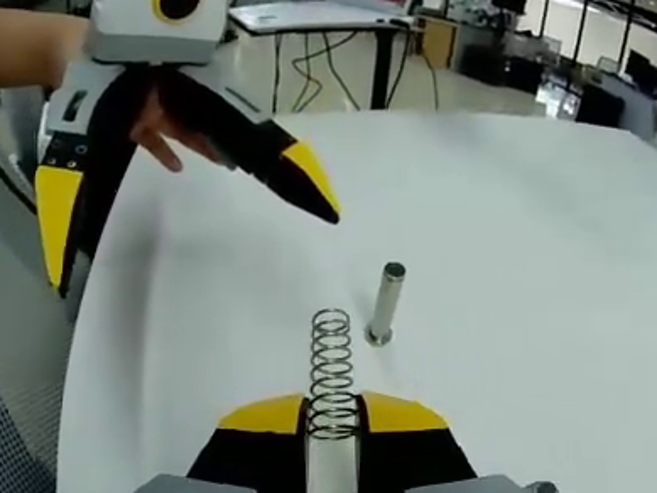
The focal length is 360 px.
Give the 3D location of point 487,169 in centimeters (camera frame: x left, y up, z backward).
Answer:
(-19.9, 9.5, -41.1)

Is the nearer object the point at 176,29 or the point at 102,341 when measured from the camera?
the point at 176,29

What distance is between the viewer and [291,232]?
0.964ft

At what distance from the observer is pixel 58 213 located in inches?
4.06

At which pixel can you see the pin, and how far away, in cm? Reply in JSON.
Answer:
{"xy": [390, 303], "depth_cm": 19.3}

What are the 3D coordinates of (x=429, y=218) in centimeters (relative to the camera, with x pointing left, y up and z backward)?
(-9.3, 2.5, -32.0)

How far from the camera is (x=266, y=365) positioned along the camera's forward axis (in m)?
0.196

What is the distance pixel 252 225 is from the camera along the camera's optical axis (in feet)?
0.976

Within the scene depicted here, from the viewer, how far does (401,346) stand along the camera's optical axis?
0.693 ft

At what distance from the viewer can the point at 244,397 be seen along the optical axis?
17.9 centimetres

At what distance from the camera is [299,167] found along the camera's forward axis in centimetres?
19.0

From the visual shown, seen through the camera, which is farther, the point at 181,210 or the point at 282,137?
the point at 181,210

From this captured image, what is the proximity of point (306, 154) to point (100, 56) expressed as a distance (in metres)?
0.129

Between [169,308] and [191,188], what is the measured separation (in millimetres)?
158

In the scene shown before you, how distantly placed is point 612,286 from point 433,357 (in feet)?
0.690

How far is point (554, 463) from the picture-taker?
14.4 cm

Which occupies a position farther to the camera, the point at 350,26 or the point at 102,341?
the point at 350,26

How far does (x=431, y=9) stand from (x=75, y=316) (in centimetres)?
582.3
